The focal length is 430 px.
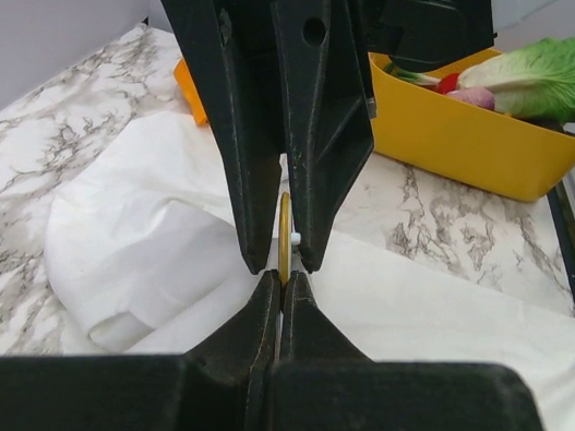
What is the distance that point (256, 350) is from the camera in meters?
0.081

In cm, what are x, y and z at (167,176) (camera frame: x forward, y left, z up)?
(48.2, 13.3, 4.3)

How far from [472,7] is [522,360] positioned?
0.321 meters

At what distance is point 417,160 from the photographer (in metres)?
0.573

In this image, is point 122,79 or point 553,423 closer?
point 553,423

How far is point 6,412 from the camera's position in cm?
3.2

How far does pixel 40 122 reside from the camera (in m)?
0.523

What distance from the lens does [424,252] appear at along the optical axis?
47.7cm

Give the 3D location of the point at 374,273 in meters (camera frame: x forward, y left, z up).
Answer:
(0.439, -0.091, -0.060)

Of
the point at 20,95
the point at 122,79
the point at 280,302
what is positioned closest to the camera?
the point at 280,302

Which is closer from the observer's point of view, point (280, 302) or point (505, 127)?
point (280, 302)

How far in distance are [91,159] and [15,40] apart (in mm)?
184

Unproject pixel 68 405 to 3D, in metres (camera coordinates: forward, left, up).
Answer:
(0.032, 0.016, -0.014)

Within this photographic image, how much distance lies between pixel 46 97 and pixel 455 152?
1.740 feet

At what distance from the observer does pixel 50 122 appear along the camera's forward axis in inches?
20.72

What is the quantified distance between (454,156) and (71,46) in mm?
551

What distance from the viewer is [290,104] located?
5.77 inches

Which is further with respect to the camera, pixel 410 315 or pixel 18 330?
pixel 410 315

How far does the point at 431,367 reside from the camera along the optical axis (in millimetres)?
33

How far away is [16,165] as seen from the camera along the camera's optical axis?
46.6cm

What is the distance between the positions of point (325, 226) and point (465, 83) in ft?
1.669

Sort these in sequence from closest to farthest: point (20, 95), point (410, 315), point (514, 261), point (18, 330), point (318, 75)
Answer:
1. point (318, 75)
2. point (18, 330)
3. point (410, 315)
4. point (514, 261)
5. point (20, 95)

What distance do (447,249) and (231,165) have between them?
0.396m
